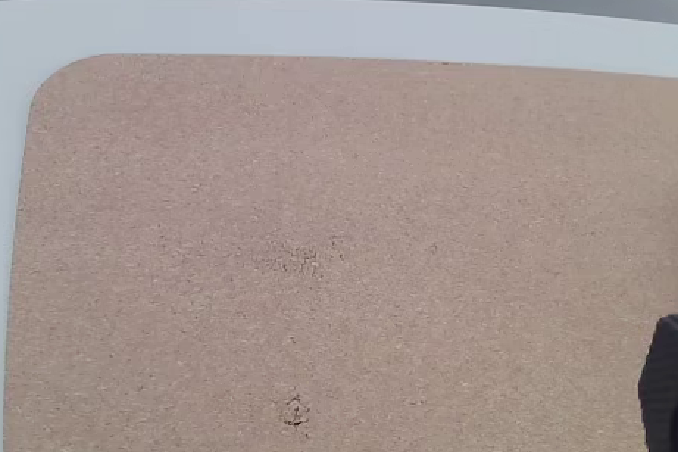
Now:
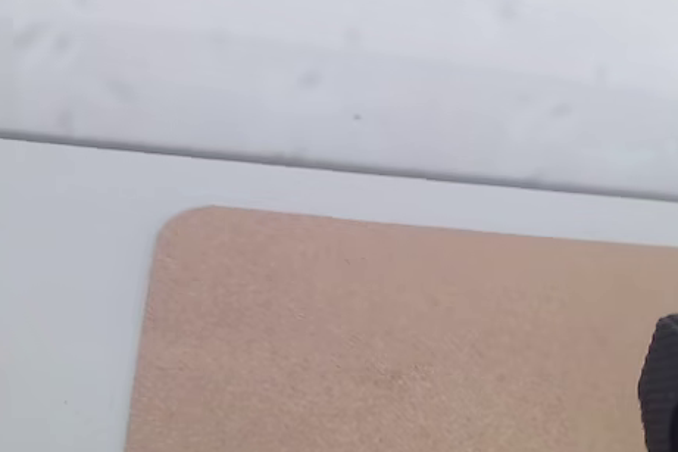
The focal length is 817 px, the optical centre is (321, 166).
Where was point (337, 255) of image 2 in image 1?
[236, 104]
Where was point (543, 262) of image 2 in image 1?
[482, 97]
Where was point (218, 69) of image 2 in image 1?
out of view
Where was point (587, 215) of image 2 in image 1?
[533, 35]
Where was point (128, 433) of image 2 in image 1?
[8, 357]
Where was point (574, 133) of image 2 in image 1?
out of view
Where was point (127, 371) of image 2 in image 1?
[3, 278]
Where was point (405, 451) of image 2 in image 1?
[322, 353]
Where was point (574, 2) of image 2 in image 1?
out of view
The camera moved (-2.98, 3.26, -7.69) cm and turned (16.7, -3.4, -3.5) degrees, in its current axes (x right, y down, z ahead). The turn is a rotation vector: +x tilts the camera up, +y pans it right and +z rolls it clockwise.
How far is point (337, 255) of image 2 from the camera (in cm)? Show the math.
In image 1: (236, 104)
Lens distortion: small
Corrected for the turn = (236, 104) rotated by (-16.7, 3.4, 3.5) degrees = (280, 341)
Parallax in y = 341 - 255 = 86 px
Pixels from centre = 341 - 166 = 175 px
Depth = (focal length · move down - pixels from centre · move ahead) / parallax = (817 · 3.26 - 175 · (-7.69)) / 86 = (2663.42 - (-1345.75)) / 86 = 4009.17 / 86 = 46.6 cm
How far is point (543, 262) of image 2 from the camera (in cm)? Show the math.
In image 1: (482, 97)
Lens distortion: too large to triangulate
Depth ≈ 49.5 cm
